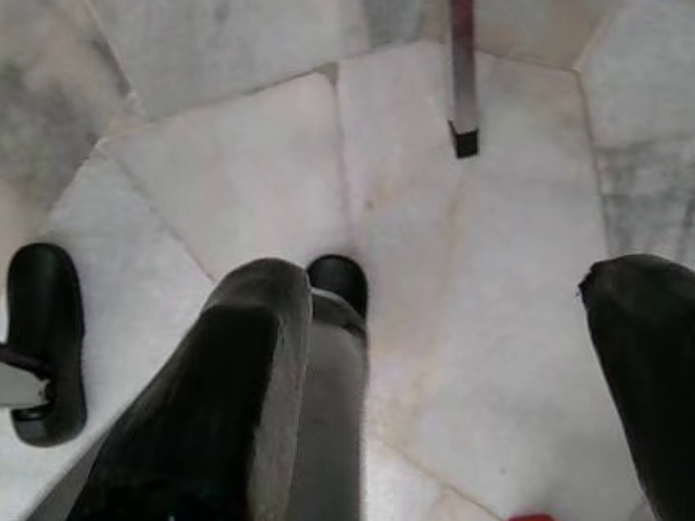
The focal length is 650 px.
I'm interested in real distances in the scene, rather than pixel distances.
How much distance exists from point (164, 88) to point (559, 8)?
39.4cm

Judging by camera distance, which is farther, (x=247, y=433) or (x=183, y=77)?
(x=183, y=77)

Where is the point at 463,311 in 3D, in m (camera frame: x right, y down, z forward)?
(0.112, 0.049, 0.629)

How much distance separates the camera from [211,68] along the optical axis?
627mm

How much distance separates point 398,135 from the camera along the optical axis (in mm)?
621

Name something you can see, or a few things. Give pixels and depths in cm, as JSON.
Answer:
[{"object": "marble floor", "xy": [244, 12], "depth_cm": 62.2}]

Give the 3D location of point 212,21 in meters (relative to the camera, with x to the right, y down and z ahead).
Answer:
(-0.133, -0.236, 0.624)

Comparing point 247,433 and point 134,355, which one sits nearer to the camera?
point 247,433

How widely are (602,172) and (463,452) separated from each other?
0.303 m

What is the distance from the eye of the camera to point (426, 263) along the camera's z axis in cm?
62.8

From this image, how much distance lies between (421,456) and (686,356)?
596 millimetres

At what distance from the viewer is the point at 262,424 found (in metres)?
0.066

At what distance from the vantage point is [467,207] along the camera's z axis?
62.3cm

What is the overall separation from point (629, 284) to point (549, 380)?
0.574m

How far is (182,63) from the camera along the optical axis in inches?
24.73

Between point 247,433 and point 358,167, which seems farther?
point 358,167

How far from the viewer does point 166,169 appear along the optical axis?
63.5cm

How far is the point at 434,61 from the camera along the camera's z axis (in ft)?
2.019
